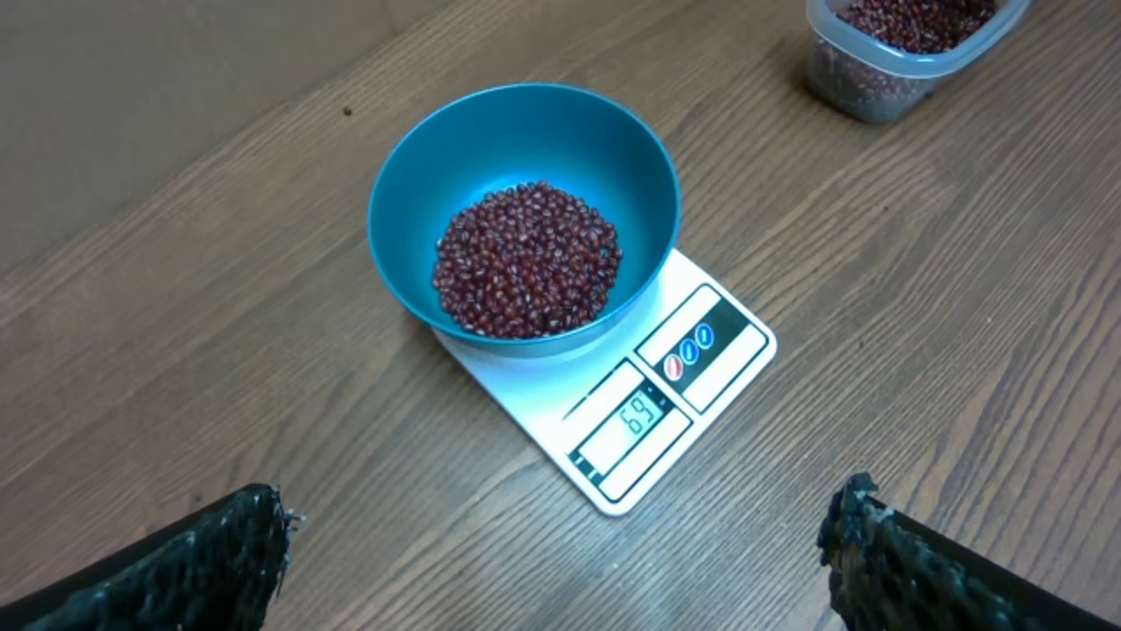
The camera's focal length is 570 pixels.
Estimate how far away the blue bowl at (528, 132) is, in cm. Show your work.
Actual size ≈ 16.5 cm
Opposite edges: (430, 323), (617, 105)
Size in pixels = √((617 − 430)² + (323 − 105)²) = 287 px
Depth = focal length × actual size / size in pixels = 570 × 16.5 / 287 = 32.8 cm
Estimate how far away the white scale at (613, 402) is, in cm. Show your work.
Actual size ≈ 14.9 cm
Opposite edges: (524, 429), (690, 263)
Size in pixels = √((690 − 524)² + (429 − 263)²) = 235 px
Depth = focal length × actual size / size in pixels = 570 × 14.9 / 235 = 36.1 cm
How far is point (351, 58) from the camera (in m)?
0.506
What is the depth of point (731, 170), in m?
0.428
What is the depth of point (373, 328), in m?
0.389
